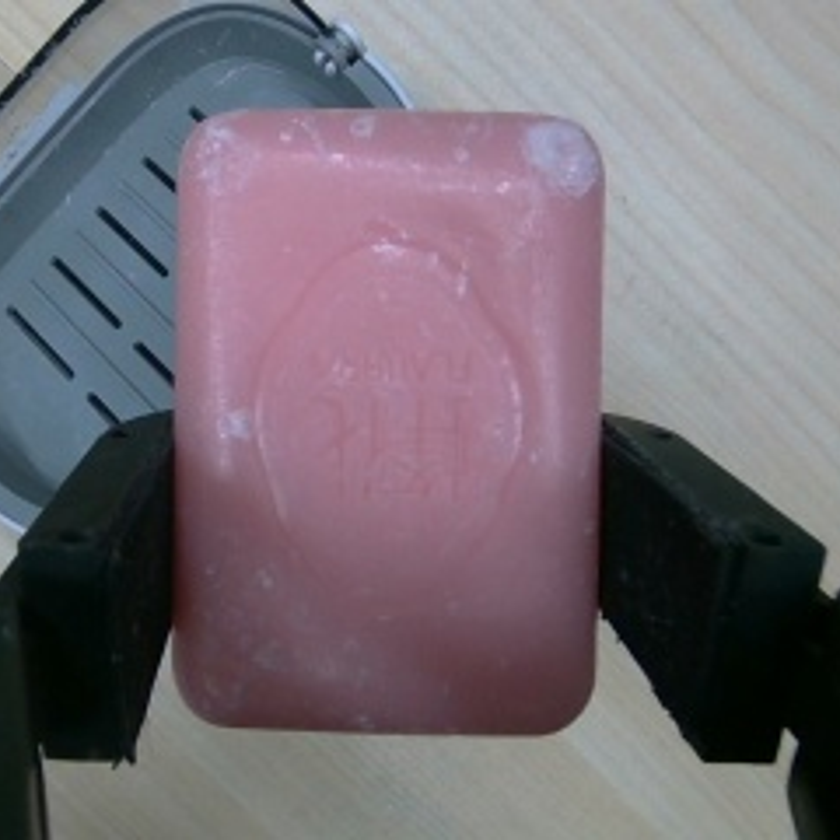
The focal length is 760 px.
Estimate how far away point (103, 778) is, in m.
0.22
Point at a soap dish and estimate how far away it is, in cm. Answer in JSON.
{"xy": [12, 313], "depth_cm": 18.6}
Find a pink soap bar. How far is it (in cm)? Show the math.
Location: (386, 393)
Edges: (388, 113), (388, 729)
Size in the image = 729 - 113 = 616 px
Physical size ~ 7.0 cm
Depth = focal length * physical size / size in the image = 760 * 7.0 / 616 = 8.6 cm
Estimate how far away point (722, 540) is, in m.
0.07
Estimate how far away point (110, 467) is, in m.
0.08
